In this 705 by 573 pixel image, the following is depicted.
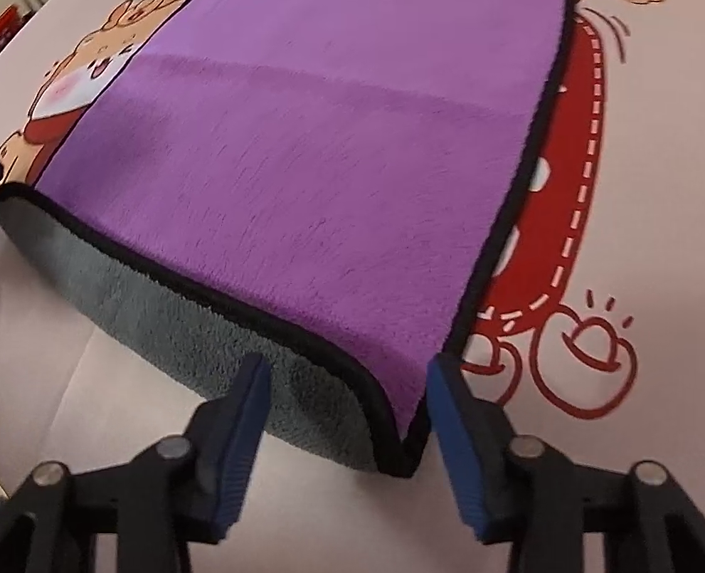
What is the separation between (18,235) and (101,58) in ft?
0.624

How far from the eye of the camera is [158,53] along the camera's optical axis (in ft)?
0.854

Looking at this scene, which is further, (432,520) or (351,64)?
(351,64)

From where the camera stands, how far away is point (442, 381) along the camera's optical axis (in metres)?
0.105

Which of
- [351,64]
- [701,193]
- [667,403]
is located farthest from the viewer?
[351,64]

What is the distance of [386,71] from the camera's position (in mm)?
204

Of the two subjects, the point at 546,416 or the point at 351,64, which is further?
the point at 351,64

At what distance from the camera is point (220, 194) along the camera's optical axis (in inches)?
7.76

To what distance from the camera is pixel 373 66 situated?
0.207m

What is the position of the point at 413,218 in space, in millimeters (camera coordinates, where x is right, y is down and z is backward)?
(25, -27, -172)

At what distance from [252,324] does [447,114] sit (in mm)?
127

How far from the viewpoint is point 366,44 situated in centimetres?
21.5

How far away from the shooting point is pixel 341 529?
13.9cm

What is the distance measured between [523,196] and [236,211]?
126 mm

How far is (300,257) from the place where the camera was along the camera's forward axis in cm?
17.6

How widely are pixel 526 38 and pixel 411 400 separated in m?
0.194

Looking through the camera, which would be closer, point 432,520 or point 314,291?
point 432,520

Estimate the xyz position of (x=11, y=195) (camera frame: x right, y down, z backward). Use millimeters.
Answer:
(-213, -51, -206)

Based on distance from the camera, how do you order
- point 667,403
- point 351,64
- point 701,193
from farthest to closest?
point 351,64 > point 701,193 > point 667,403

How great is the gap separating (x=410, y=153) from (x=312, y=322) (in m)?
0.085

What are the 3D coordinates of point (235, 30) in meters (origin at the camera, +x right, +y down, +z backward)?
(-0.079, -0.170, -0.248)

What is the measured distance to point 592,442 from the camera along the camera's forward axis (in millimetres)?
131

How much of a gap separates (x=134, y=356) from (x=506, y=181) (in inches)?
7.16
